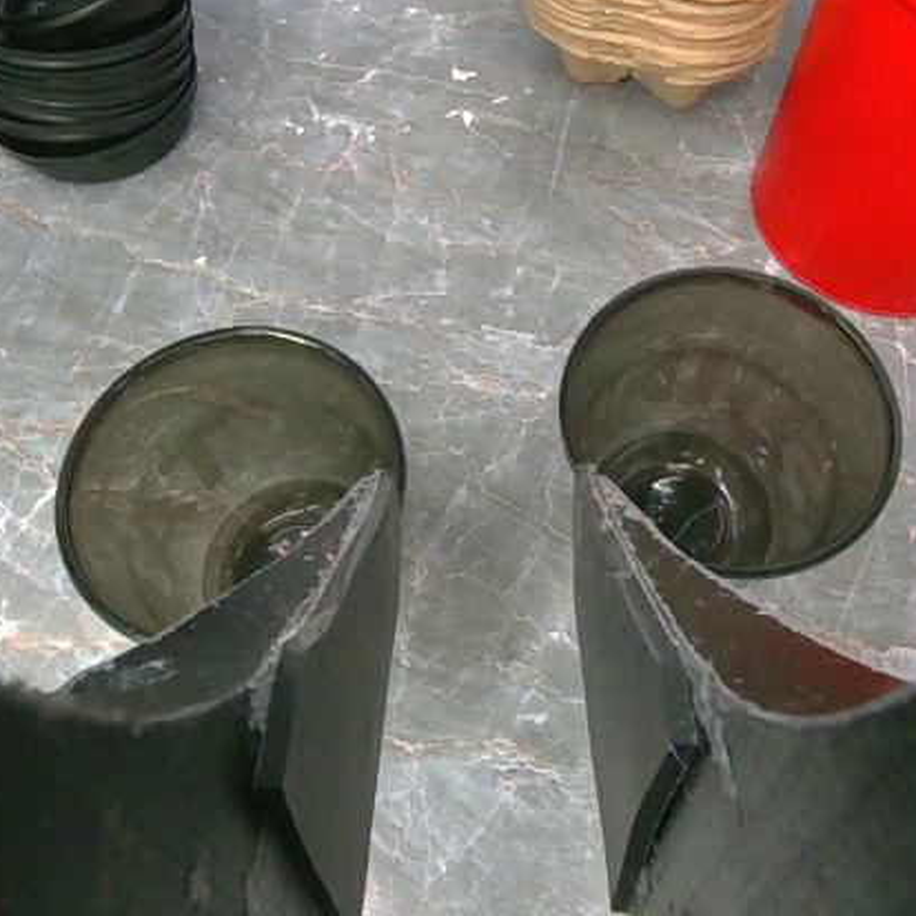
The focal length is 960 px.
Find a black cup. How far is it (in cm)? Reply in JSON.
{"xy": [227, 440], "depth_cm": 28.9}
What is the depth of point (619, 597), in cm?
9.8
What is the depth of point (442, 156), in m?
0.406
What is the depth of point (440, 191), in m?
0.398
